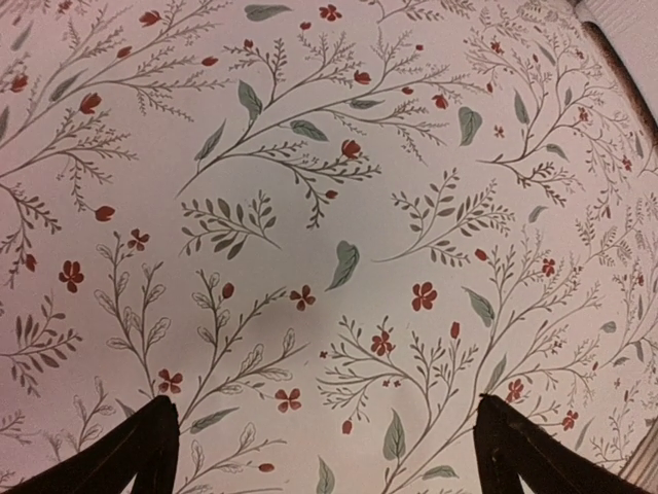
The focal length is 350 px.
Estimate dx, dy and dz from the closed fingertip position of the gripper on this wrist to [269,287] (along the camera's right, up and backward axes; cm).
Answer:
(-2.9, 2.9, -8.3)

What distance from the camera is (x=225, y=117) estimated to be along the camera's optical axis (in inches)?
7.33

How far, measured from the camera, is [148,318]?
0.16m

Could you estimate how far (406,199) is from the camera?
19.9 centimetres

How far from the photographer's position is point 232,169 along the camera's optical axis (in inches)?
7.19

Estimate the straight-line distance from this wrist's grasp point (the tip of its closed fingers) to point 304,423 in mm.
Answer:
88

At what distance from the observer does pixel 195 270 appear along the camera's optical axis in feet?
0.56

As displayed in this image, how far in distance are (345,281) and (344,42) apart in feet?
0.51

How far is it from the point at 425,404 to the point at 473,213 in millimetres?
120

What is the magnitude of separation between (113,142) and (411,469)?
259 mm

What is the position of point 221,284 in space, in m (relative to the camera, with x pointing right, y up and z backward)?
(-0.053, -0.022, -0.172)

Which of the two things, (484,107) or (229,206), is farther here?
(484,107)

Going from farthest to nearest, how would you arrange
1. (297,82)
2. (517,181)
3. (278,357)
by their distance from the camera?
(517,181)
(297,82)
(278,357)

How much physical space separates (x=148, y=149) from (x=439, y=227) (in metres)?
0.17

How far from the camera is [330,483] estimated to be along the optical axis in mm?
165

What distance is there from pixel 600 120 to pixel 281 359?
35.3cm

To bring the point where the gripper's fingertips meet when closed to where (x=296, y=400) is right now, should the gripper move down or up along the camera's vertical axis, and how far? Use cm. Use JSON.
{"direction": "down", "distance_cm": 3.1}

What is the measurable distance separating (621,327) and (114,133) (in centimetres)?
40.7

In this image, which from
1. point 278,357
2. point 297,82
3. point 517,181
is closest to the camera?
point 278,357

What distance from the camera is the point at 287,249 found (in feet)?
0.60

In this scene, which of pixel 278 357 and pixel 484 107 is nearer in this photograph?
pixel 278 357

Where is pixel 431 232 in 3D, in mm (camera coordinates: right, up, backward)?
(61, 6, -198)

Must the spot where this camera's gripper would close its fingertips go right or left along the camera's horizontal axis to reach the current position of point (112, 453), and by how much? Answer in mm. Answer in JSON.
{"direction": "left", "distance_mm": 48}

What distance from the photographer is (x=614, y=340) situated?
219mm

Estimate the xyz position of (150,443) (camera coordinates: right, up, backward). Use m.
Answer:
(-0.047, -0.053, -0.075)

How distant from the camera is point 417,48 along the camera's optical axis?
0.22 m
